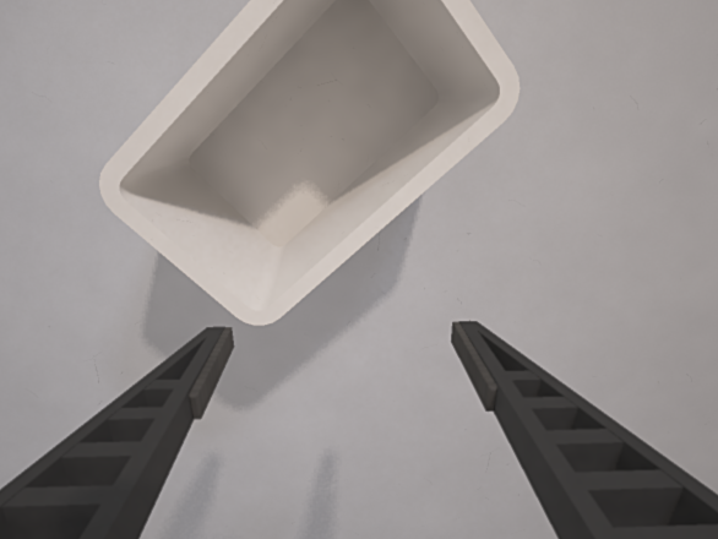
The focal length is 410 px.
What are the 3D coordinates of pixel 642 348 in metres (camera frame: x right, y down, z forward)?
(0.167, 0.047, 0.250)

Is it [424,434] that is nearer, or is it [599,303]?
[599,303]

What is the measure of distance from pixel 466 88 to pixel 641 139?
113 millimetres

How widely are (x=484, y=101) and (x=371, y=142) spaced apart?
68 mm

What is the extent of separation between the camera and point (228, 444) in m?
0.253

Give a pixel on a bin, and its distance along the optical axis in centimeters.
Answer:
(309,131), 18.7 centimeters

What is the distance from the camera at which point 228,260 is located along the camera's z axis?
0.153 m

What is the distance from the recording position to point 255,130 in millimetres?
185

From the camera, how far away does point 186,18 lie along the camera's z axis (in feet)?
0.557

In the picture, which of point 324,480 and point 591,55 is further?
point 324,480

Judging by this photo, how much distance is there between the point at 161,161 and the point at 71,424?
18.8 centimetres

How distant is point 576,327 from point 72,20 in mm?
288

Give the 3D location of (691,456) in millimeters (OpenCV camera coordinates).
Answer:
(224, 126, 286)

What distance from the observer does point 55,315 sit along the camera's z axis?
0.213 m

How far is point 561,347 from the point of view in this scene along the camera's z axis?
0.245 metres

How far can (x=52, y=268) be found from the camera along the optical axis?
0.204 metres

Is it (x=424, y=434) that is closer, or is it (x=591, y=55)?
(x=591, y=55)

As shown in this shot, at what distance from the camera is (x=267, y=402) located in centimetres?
24.4
